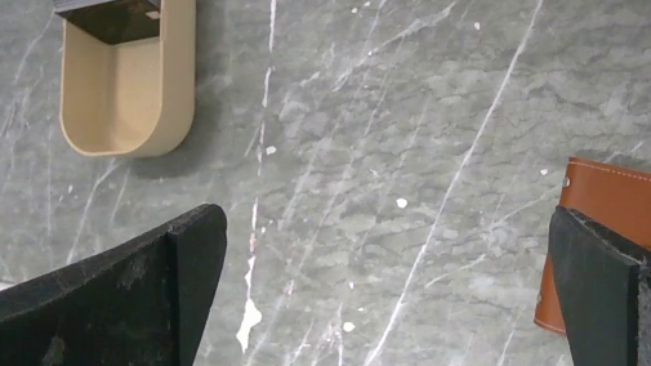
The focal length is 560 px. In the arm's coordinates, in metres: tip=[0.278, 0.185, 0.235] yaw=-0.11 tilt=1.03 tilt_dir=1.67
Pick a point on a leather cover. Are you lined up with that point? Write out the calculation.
Leather cover: pixel (649, 205)
Spot straight below the gripper: (516, 220)
Error right in the image ≈ 0.079 m
Error up in the image ≈ 0.009 m
Image right, in the arm's axes = (cos(yaw), sin(yaw)) = (cos(-0.11), sin(-0.11)) = (0.994, -0.110)
Image up, in the arm's axes = (-sin(yaw), cos(yaw)) = (0.110, 0.994)
Move = error right · image right + error up · image up = 0.079 · (0.994, -0.110) + 0.009 · (0.110, 0.994) = (0.080, 0.000) m
New position = tip + move = (0.278, 0.185) + (0.080, 0.000) = (0.358, 0.185) m
Distance to move = √(0.080² + 0.000²) = 0.080 m
Lined up (within 0.02 m)? 0.080 ≥ 0.02, so no
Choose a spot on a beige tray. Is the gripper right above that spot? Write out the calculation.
Beige tray: pixel (129, 81)
Spot straight below the gripper: (516, 220)
Error right in the image ≈ -0.321 m
Error up in the image ≈ 0.117 m
Image right, in the arm's axes = (cos(yaw), sin(yaw)) = (cos(-0.11), sin(-0.11)) = (0.994, -0.110)
Image up, in the arm's axes = (-sin(yaw), cos(yaw)) = (0.110, 0.994)
Move = error right · image right + error up · image up = -0.321 · (0.994, -0.110) + 0.117 · (0.110, 0.994) = (-0.306, 0.152) m
New position = tip + move = (0.278, 0.185) + (-0.306, 0.152) = (-0.028, 0.337) m
Distance to move = √((-0.306)² + 0.152²) = 0.342 m
Lined up (within 0.02 m)? 0.342 ≥ 0.02, so no
